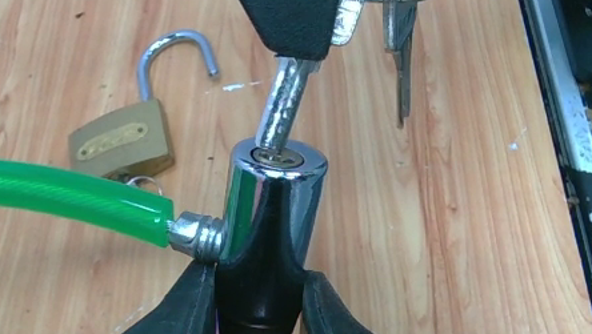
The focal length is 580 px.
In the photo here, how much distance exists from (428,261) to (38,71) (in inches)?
12.98

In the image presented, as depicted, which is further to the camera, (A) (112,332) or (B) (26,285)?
(B) (26,285)

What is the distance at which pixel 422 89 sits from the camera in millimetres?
341

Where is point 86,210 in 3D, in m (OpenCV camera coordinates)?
(-0.050, 0.011, 0.135)

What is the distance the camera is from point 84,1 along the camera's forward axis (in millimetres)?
469

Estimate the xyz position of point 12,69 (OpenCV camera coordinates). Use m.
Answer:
(-0.225, -0.077, 0.451)

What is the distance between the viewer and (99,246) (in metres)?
0.34

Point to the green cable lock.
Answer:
[272,196]

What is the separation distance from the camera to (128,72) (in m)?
0.41

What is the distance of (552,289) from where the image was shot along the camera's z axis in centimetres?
26.7

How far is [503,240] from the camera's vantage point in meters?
0.28

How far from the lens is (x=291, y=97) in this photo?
4.70 inches

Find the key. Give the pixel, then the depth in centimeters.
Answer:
[283, 104], 11.9 centimeters

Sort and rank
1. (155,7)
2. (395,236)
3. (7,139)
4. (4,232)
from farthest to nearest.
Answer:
(155,7) → (7,139) → (4,232) → (395,236)

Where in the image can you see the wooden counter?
[463,218]

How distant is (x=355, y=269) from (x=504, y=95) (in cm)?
12.8

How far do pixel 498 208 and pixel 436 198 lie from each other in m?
0.03

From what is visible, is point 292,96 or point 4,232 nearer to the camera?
point 292,96

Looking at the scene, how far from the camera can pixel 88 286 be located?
1.085 ft

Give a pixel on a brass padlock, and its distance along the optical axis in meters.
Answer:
(120, 137), 0.359 meters

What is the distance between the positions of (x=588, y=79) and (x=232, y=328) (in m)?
0.26
